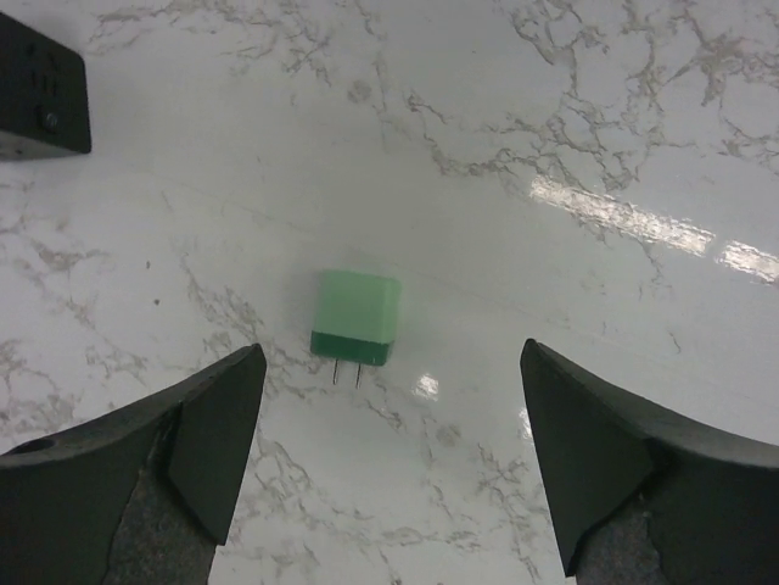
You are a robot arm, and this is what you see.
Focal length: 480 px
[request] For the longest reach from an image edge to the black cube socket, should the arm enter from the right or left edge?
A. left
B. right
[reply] B.
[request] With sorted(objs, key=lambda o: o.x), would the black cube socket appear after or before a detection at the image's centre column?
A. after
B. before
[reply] B.
